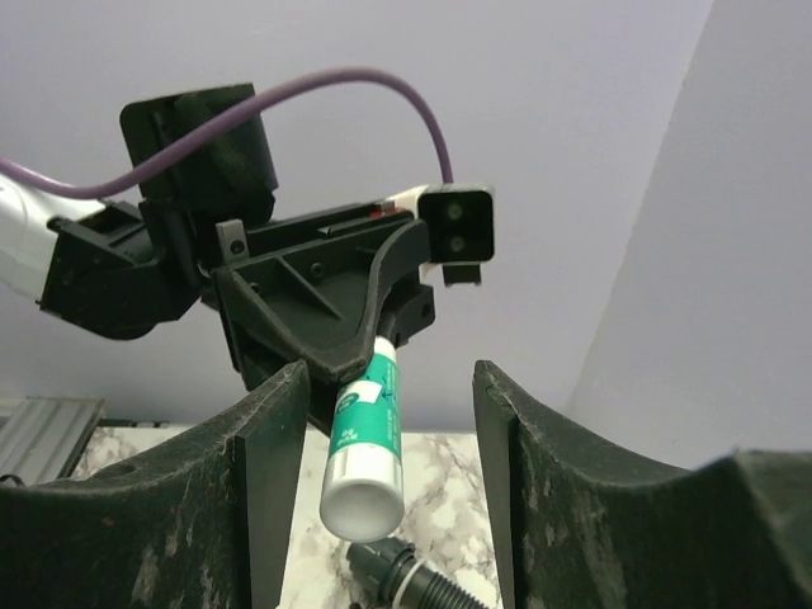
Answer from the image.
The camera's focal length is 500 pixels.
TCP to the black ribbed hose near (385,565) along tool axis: 0.040 m
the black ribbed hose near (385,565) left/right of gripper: left
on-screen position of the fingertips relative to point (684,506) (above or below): above
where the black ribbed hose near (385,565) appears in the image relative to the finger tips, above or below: below
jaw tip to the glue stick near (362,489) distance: 0.043 m
